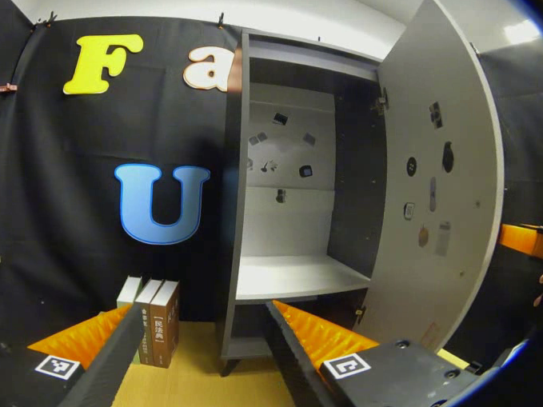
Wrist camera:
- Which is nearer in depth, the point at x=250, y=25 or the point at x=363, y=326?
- the point at x=363, y=326
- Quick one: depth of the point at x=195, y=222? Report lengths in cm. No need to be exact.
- 86cm
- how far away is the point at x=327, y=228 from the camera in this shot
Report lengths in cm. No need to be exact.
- 87cm
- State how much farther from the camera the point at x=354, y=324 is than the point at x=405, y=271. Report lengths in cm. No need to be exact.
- 12cm
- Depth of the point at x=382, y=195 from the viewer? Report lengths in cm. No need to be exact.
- 62cm
